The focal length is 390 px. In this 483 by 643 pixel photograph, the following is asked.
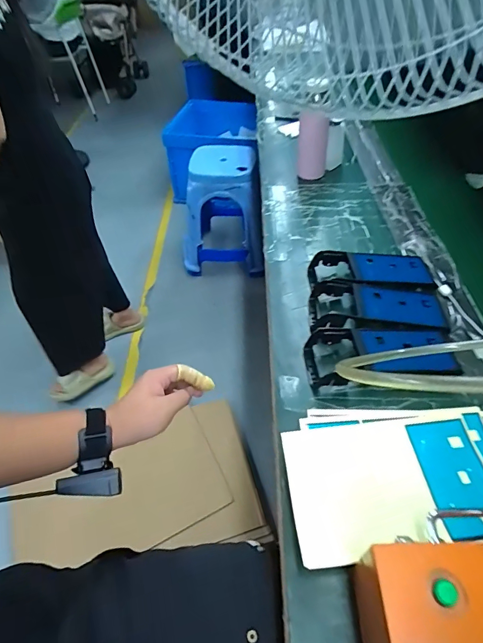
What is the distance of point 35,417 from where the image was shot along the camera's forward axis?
0.46m

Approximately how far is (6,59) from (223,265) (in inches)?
46.88

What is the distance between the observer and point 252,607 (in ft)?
1.45

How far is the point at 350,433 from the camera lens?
0.48m

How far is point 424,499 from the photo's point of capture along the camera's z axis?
0.43 meters

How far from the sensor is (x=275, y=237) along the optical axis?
825mm

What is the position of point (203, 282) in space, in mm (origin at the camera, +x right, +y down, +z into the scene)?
(-187, -197, 1924)

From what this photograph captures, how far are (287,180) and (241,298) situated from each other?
925 mm

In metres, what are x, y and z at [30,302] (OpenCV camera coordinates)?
(-0.600, -0.056, 1.115)

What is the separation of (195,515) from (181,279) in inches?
44.10

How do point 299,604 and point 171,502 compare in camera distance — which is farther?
point 171,502

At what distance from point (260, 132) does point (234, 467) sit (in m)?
1.07

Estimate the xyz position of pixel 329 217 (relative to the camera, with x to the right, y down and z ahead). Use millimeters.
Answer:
(200, -238, 861)

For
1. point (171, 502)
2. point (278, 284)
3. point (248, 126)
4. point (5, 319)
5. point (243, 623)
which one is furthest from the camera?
point (248, 126)

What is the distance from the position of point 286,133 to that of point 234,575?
46.72 inches

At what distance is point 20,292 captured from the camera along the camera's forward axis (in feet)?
3.60

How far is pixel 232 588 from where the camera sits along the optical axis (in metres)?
0.46

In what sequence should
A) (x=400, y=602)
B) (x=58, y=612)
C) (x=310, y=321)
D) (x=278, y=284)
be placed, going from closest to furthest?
(x=400, y=602) → (x=58, y=612) → (x=310, y=321) → (x=278, y=284)

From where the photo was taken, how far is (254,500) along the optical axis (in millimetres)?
1136

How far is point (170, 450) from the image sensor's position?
1.26 meters

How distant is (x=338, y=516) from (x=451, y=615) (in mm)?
141

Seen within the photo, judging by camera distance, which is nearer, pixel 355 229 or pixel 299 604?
pixel 299 604

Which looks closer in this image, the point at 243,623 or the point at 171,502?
the point at 243,623
